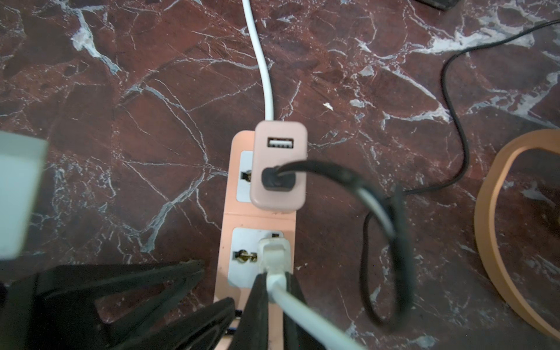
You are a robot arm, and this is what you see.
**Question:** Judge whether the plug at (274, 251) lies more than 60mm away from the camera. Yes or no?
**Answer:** Yes.

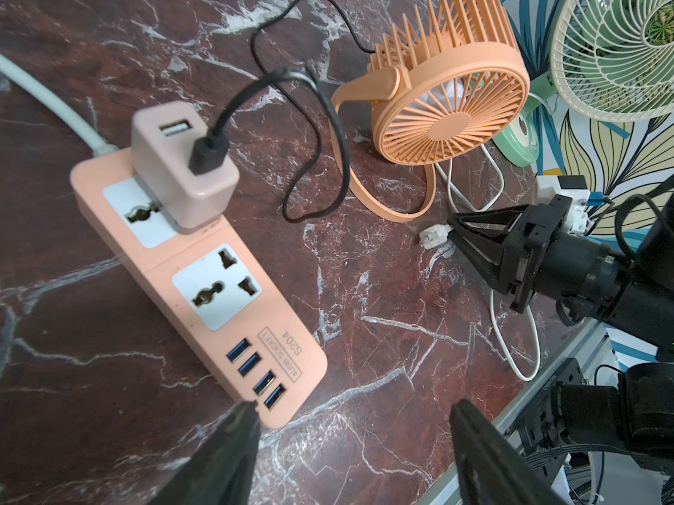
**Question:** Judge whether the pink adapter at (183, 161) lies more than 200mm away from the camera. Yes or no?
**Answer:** No.

